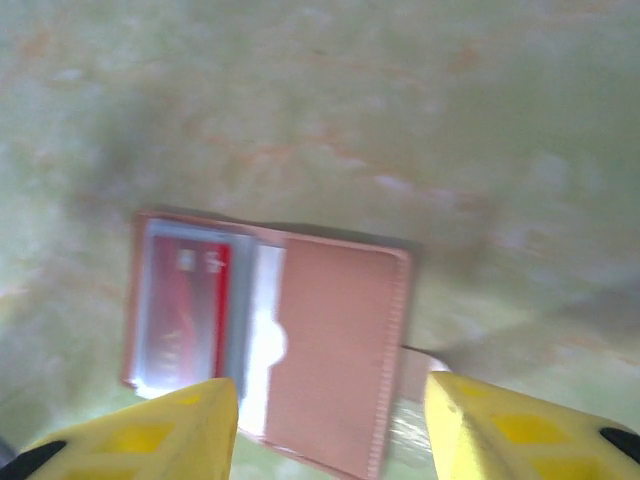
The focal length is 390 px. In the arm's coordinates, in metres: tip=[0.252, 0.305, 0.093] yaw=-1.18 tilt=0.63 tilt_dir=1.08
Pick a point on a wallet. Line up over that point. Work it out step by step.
Wallet: pixel (318, 380)
Going straight down, the gripper lands at: (409, 332)
Offset right in the image ≈ -0.041 m
Offset up in the image ≈ -0.024 m
Image right, in the arm's axes = (cos(yaw), sin(yaw)) = (cos(-1.18), sin(-1.18)) = (0.381, -0.925)
Image up, in the arm's axes = (-sin(yaw), cos(yaw)) = (0.925, 0.381)
Move = offset right × image right + offset up × image up = -0.041 × (0.381, -0.925) + (-0.024) × (0.925, 0.381) = (-0.038, 0.029) m
New position = tip + move = (0.252, 0.305) + (-0.038, 0.029) = (0.214, 0.334) m
Distance to move = √((-0.038)² + 0.029²) = 0.048 m
Lined up before the move (within 0.02 m)? 0.048 ≥ 0.02, so no
